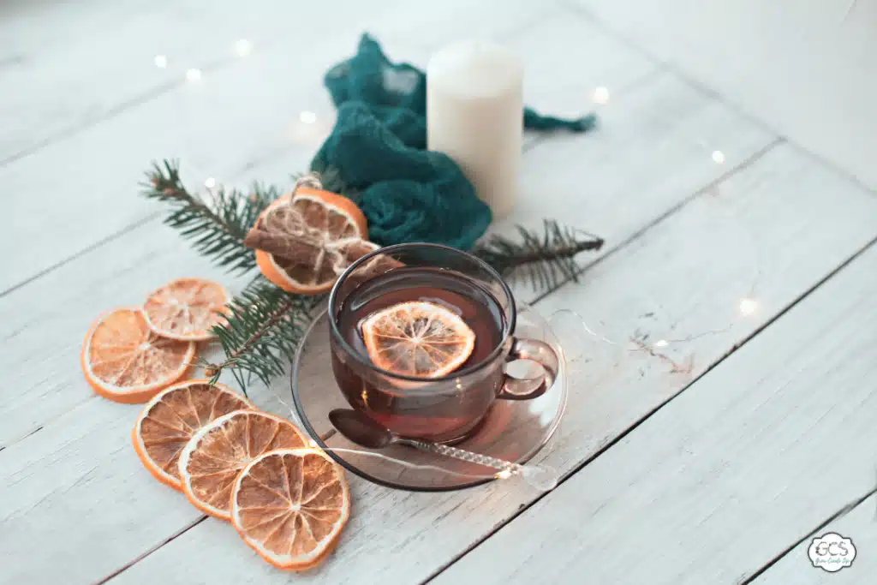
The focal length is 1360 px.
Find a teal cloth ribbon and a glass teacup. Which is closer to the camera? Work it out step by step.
Teal cloth ribbon: at (402, 152), depth ≈ 82.9 cm
Glass teacup: at (451, 390), depth ≈ 68.5 cm
Compare the depths: 68.5 < 82.9
Answer: glass teacup
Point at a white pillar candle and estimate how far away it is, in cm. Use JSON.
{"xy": [479, 116], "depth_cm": 82.4}
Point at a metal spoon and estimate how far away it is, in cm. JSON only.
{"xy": [387, 438], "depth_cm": 71.3}
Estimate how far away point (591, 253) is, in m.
0.855
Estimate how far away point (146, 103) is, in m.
0.949
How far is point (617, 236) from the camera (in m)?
0.864
